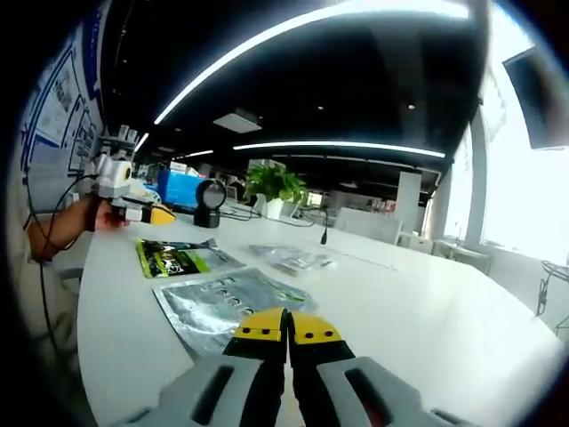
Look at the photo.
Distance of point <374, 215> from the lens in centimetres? around 115.6 centimetres
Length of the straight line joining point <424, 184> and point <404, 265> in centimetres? around 581.0 centimetres
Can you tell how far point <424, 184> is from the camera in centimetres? around 479.4 centimetres
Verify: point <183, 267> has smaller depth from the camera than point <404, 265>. yes
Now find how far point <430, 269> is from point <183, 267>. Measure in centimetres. around 65.0 centimetres
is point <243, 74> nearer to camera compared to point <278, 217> no
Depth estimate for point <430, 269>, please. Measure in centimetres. around 47.7 centimetres
